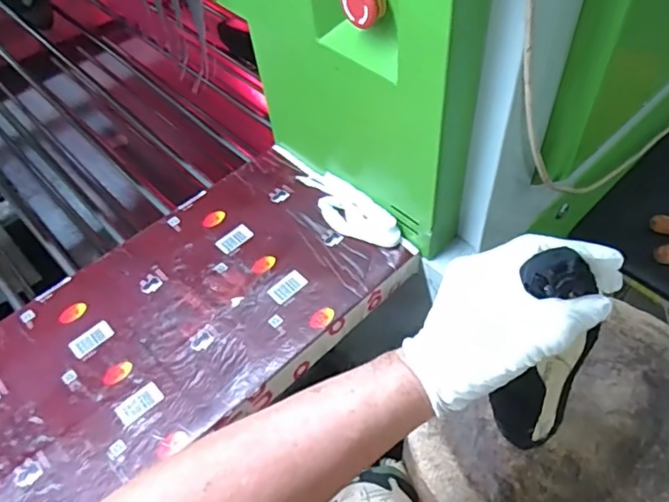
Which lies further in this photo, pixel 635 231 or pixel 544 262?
pixel 635 231

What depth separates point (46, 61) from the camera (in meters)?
1.38

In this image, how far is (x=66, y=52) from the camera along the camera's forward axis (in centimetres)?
131.3

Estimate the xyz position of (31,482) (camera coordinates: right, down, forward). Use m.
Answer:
(-0.253, 0.193, 0.462)

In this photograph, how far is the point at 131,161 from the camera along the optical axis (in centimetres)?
124.2

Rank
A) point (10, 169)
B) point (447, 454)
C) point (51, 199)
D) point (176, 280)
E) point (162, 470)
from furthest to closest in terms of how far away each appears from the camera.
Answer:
point (10, 169)
point (51, 199)
point (176, 280)
point (447, 454)
point (162, 470)

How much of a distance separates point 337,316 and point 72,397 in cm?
25.5

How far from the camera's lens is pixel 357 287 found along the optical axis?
1.800ft

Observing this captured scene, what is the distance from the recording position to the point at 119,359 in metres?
0.53

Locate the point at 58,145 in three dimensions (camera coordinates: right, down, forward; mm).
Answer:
(-596, -229, 1196)

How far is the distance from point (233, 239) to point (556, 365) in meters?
0.37

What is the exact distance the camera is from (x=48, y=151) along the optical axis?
117.7cm

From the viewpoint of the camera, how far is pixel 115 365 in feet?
1.71

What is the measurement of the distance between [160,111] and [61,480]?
0.99 metres

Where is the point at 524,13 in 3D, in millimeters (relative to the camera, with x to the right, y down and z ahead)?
(131, -163, 360)

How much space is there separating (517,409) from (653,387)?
6.92 inches

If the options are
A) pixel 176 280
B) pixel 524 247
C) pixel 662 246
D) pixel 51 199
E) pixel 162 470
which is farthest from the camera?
pixel 51 199

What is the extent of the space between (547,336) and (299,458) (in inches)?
6.51

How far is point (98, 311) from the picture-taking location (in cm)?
56.2

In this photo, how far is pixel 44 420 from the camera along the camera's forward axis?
1.634 ft

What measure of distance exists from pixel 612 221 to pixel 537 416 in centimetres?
48.6

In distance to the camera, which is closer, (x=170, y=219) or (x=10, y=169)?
(x=170, y=219)
